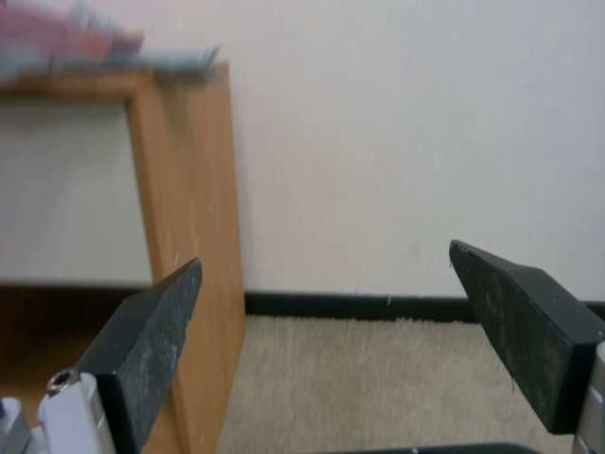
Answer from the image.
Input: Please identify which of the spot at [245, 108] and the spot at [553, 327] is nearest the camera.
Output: The spot at [553, 327].
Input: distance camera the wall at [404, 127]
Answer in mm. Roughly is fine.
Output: 650 mm.
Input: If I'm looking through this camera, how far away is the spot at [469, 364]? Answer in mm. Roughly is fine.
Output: 672 mm.
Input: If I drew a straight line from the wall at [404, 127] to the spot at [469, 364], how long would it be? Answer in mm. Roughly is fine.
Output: 415 mm.
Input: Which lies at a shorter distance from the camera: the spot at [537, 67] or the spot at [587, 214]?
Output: The spot at [537, 67].
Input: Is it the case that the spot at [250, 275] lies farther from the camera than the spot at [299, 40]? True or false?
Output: True.
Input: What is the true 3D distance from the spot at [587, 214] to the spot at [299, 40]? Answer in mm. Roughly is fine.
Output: 720 mm.
